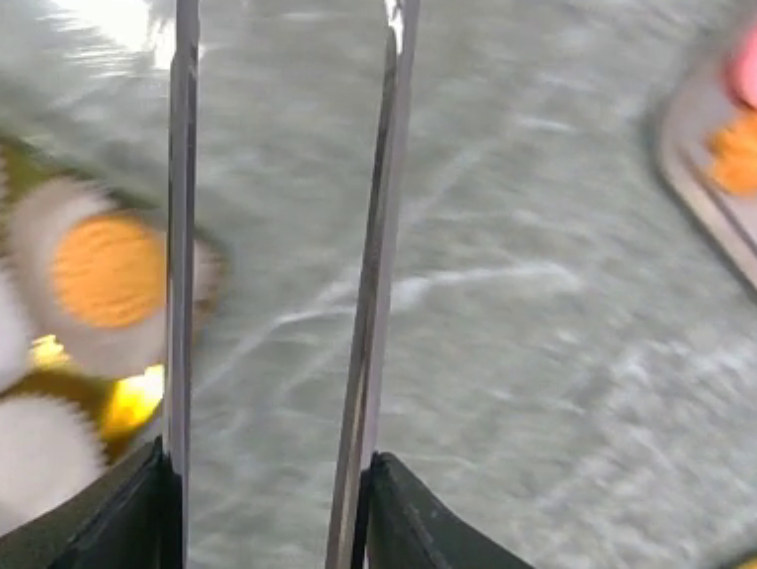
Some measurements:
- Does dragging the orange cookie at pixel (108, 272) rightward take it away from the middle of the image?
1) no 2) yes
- 1
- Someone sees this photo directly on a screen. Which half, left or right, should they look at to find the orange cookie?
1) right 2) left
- 2
